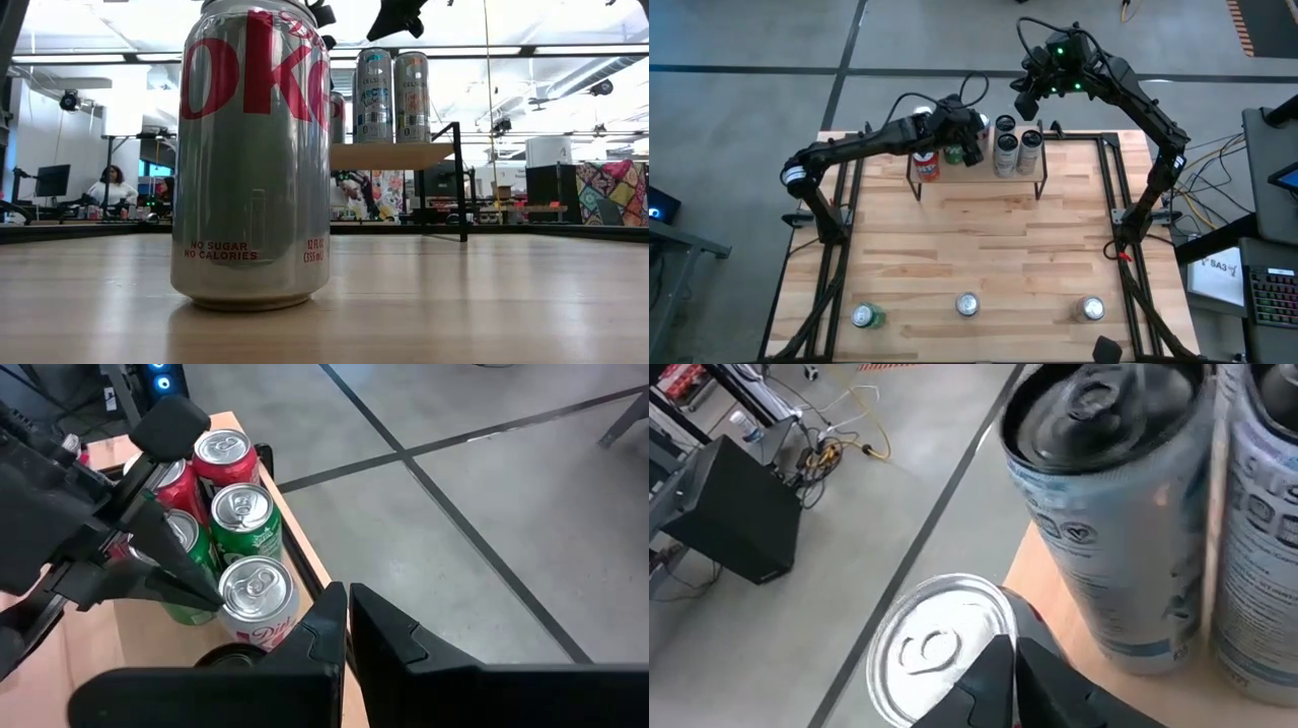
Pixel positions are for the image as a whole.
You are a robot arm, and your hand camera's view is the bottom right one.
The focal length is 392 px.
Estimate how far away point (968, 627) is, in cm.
12.6
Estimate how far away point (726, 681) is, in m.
1.907
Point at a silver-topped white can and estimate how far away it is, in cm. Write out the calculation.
Position in the image: (937, 653)
Edge pixels: (868, 677), (1028, 602)
Size in pixels = sqrt((1028 - 868)^2 + (677 - 602)^2) = 177 px
True size ≈ 5.9 cm
Distance = focal length * true size / size in pixels = 392 * 5.9 / 177 = 13.1 cm
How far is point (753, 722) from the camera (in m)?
1.699
